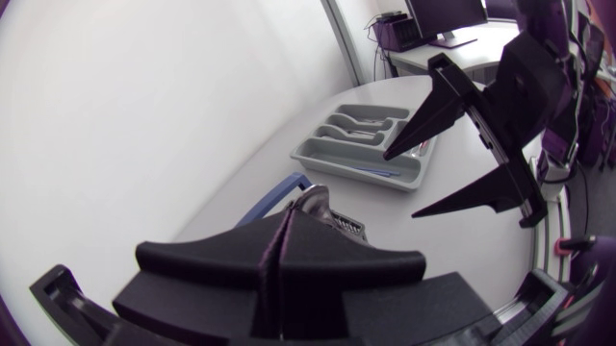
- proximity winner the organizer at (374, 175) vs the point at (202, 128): organizer at (374, 175)
